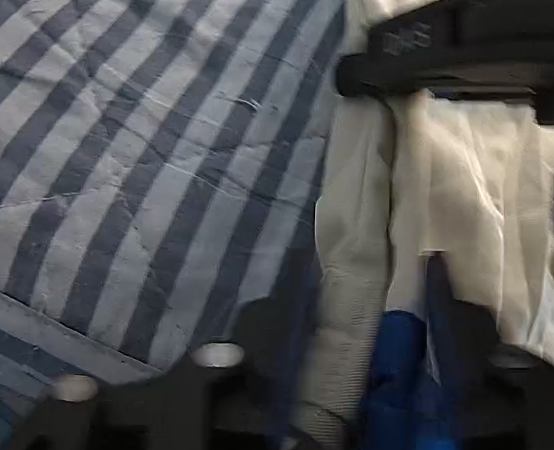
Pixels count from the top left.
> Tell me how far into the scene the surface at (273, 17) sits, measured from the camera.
It's roughly 7.7 inches from the lens.
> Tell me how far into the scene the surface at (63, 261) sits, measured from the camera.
It's roughly 5.1 inches from the lens.
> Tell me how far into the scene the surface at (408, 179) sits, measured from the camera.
It's roughly 5.2 inches from the lens.
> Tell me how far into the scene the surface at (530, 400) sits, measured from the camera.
It's roughly 2.5 inches from the lens.
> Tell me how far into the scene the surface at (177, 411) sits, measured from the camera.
It's roughly 2.7 inches from the lens.
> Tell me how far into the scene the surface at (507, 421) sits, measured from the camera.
It's roughly 2.5 inches from the lens.
